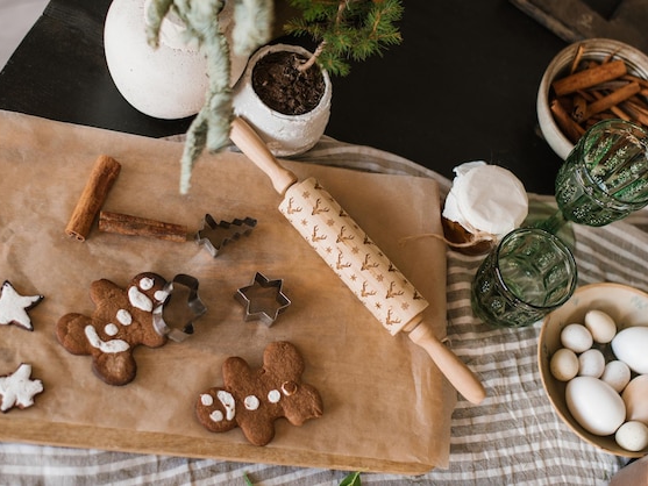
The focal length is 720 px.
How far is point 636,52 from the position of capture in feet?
3.55

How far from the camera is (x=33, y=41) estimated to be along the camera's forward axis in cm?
98

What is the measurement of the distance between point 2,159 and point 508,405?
0.74 meters

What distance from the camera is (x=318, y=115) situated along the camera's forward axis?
924mm

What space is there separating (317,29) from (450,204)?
303mm

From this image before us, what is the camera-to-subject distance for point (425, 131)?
1.12 m

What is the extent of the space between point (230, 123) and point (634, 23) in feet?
2.90

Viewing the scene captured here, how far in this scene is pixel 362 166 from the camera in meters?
1.07

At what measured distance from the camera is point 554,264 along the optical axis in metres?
1.01

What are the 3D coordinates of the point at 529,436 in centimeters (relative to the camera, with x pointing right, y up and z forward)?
(29, -27, 99)

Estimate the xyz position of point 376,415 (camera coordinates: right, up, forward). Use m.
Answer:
(0.07, -0.22, 0.90)

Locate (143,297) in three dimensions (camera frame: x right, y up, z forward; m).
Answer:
(-0.22, -0.06, 0.86)

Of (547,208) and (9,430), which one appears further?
(547,208)

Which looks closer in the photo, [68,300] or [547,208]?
[68,300]

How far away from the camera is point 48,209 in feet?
2.87

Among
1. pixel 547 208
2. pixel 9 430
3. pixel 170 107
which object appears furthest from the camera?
pixel 547 208

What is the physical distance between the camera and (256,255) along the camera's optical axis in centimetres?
94

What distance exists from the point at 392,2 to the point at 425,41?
0.35 m

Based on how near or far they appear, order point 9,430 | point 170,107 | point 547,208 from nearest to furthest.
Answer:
point 9,430 < point 170,107 < point 547,208

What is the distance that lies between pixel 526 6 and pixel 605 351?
575mm

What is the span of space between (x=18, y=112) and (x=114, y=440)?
0.44 meters

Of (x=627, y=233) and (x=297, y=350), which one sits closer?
(x=297, y=350)

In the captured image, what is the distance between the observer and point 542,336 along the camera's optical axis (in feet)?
3.18
